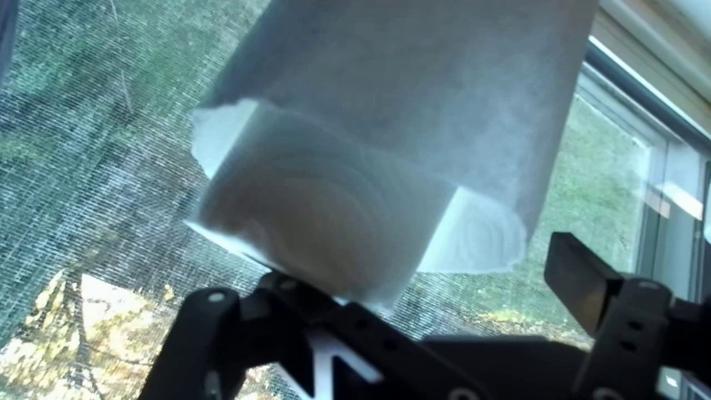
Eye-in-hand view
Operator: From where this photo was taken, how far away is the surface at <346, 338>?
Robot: around 8.7 cm
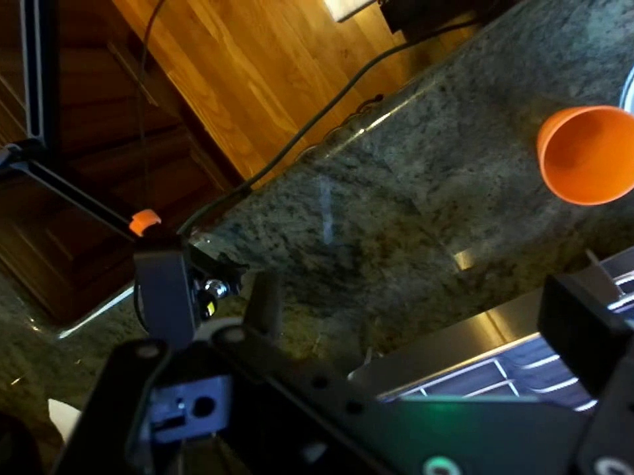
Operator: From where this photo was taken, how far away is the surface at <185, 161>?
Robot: around 141.5 cm
